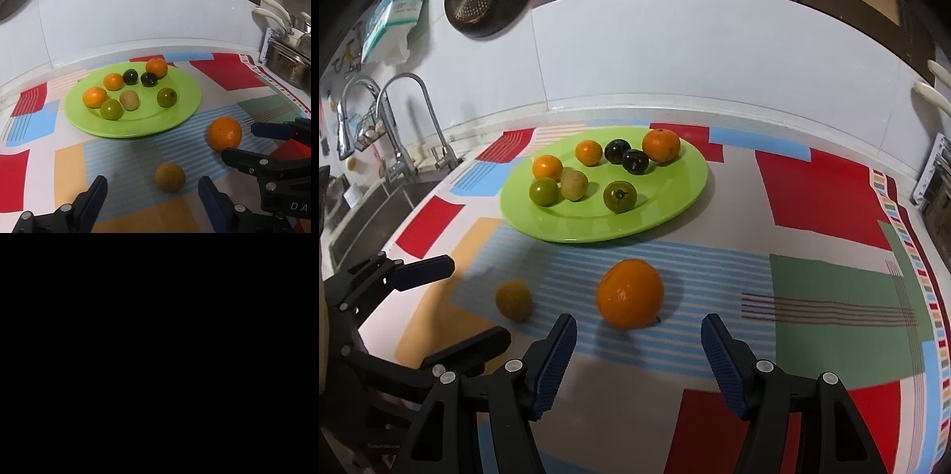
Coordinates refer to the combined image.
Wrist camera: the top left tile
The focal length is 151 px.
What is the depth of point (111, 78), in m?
0.230
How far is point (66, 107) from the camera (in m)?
0.196
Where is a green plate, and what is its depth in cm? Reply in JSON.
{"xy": [186, 109], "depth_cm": 19.2}
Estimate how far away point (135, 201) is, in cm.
13.0
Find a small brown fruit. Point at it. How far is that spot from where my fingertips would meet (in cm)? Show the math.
Where the fingertips would meet: at (152, 177), depth ~ 13.1 cm
Small brown fruit: at (170, 176), depth ~ 12.5 cm
Ahead = object depth - fingertip depth = 12.5 - 13.1 = -0.6 cm
Right of the fingertips ~ 1.5 cm
Down from the fingertips ~ -0.2 cm
Straight-line distance = sqrt(ahead**2 + right**2 + down**2) = sqrt((-0.6)**2 + 1.5**2 + (-0.2)**2) = 1.6 cm
